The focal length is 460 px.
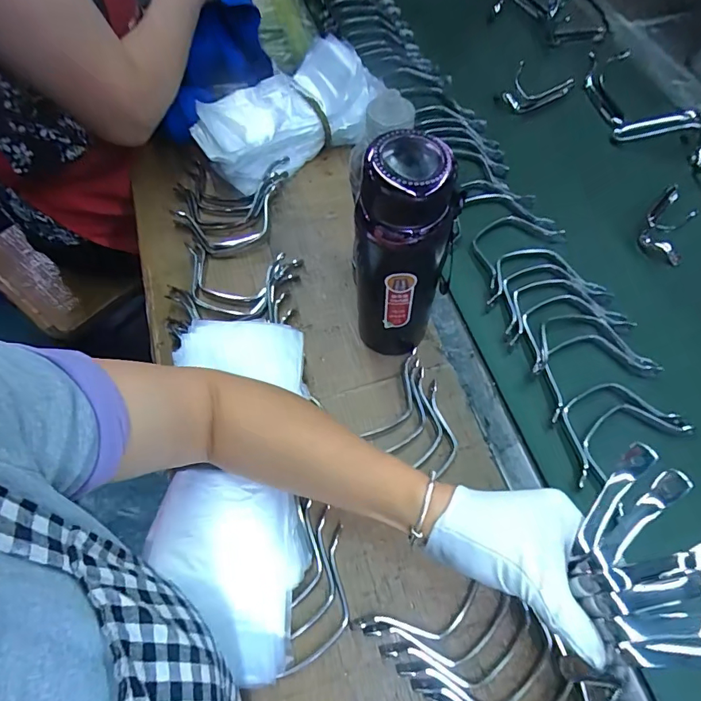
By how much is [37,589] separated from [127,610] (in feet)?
0.150

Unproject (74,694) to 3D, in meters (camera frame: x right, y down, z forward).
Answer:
(-0.110, 0.137, 0.182)

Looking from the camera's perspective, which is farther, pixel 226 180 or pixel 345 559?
pixel 226 180

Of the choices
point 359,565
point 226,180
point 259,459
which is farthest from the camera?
point 226,180

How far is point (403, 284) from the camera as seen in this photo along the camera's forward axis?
15.35 inches

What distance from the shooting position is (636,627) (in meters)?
0.263

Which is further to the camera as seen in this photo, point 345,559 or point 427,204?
point 345,559

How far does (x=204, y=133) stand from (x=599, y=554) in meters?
0.622

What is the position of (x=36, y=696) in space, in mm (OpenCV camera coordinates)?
(-117, 129, 170)

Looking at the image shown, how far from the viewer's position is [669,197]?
610 millimetres

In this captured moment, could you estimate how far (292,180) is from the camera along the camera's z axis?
638 millimetres

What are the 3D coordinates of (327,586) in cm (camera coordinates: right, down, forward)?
(-2.0, 21.0, 40.6)

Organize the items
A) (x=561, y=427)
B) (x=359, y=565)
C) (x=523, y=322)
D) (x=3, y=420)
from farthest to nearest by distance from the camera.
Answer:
(x=523, y=322) > (x=561, y=427) > (x=359, y=565) > (x=3, y=420)

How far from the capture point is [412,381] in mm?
498

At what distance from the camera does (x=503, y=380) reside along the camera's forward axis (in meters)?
0.502

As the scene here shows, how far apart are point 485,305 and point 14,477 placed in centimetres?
47.0

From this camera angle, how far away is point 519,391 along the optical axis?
49.4 cm

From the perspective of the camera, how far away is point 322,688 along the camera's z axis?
372 mm

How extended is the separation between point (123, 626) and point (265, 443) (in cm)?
15.4

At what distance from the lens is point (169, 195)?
0.624 m

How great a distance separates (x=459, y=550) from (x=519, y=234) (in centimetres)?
42.1

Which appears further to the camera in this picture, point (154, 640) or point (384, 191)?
point (384, 191)

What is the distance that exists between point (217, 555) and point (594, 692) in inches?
12.57
